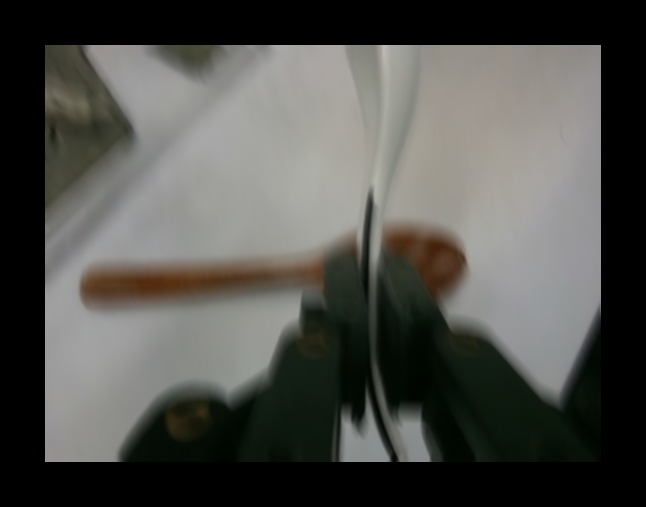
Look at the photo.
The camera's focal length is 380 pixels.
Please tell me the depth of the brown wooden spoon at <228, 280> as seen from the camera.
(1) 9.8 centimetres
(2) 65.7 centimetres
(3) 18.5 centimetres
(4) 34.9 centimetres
(3) 18.5 centimetres
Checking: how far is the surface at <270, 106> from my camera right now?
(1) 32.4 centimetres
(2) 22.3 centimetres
(2) 22.3 centimetres
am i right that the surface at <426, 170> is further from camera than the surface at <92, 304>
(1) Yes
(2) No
(1) Yes
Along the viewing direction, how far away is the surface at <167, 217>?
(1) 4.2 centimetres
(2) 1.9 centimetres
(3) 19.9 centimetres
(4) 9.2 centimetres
(3) 19.9 centimetres
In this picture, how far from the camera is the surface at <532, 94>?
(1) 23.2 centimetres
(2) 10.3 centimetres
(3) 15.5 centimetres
(1) 23.2 centimetres
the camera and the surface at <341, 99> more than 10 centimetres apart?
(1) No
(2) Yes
(2) Yes
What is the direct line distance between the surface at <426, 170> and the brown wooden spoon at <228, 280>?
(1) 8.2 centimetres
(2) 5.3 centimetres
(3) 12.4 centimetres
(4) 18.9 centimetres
(3) 12.4 centimetres
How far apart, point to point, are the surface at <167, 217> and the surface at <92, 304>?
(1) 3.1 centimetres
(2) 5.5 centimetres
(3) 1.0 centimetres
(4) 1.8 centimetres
(2) 5.5 centimetres
